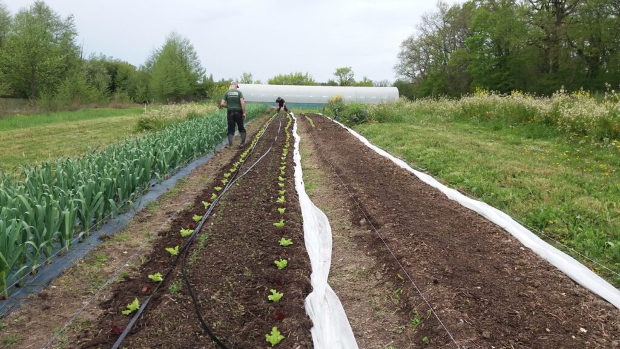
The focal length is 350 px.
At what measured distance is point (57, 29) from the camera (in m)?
33.0

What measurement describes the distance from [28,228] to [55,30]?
40.0m

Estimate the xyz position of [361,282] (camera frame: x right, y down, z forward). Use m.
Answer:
(0.46, 0.95, 3.06)

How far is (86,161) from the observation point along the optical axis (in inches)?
174

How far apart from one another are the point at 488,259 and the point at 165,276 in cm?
283

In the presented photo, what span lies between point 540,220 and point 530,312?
69.0 inches

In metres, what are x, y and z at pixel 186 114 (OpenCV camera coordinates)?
(-4.37, -2.13, 12.24)

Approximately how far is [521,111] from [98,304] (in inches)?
487

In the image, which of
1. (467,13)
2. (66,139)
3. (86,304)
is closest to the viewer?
(86,304)

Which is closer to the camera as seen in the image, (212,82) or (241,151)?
(241,151)

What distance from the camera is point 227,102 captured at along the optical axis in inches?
351

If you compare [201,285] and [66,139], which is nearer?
[201,285]

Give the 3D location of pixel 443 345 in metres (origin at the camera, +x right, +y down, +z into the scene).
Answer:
(0.83, 1.06, 2.15)

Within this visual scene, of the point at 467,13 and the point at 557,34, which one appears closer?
the point at 557,34

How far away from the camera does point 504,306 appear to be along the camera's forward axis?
2.51 metres

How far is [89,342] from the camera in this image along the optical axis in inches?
81.7

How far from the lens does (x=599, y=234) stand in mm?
3359

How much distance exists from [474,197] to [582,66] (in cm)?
2669

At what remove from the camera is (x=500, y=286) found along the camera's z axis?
2.75 m

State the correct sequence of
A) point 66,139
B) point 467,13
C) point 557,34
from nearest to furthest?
point 66,139 < point 557,34 < point 467,13

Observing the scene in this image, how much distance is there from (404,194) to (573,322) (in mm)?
2792

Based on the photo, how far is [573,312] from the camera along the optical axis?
96.8 inches

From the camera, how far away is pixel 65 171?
4023 mm
